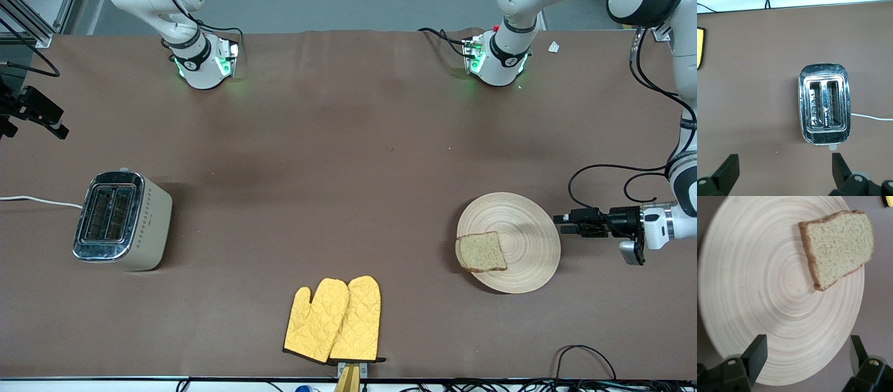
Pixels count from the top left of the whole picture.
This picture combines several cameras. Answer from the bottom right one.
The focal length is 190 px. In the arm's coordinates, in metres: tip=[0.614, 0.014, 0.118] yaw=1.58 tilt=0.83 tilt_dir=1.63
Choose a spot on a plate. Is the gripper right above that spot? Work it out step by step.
Plate: at (751, 283)
Going straight down, the gripper lands at: (753, 327)
Error right in the picture ≈ 0.002 m
Error up in the picture ≈ 0.056 m
Picture right, in the arm's axes = (cos(yaw), sin(yaw)) = (cos(1.58), sin(1.58)) = (-0.009, 1.000)
Picture up, in the arm's axes = (-sin(yaw), cos(yaw)) = (-1.000, -0.009)
Move = error right · picture right + error up · picture up = 0.002 · (-0.009, 1.000) + 0.056 · (-1.000, -0.009) = (-0.056, 0.001) m
Goal = tip + move = (0.614, 0.014) + (-0.056, 0.001) = (0.558, 0.015) m
Distance to move = √((-0.056)² + 0.001²) = 0.056 m
Lined up (within 0.02 m)? 0.056 ≥ 0.02, so no
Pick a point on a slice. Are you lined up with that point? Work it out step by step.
Slice: at (837, 248)
Going straight down, the gripper lands at: (753, 327)
Error right in the picture ≈ 0.145 m
Error up in the picture ≈ 0.107 m
Picture right, in the arm's axes = (cos(yaw), sin(yaw)) = (cos(1.58), sin(1.58)) = (-0.009, 1.000)
Picture up, in the arm's axes = (-sin(yaw), cos(yaw)) = (-1.000, -0.009)
Move = error right · picture right + error up · picture up = 0.145 · (-0.009, 1.000) + 0.107 · (-1.000, -0.009) = (-0.108, 0.144) m
Goal = tip + move = (0.614, 0.014) + (-0.108, 0.144) = (0.506, 0.158) m
Distance to move = √((-0.108)² + 0.144²) = 0.180 m
Lined up (within 0.02 m)? 0.180 ≥ 0.02, so no
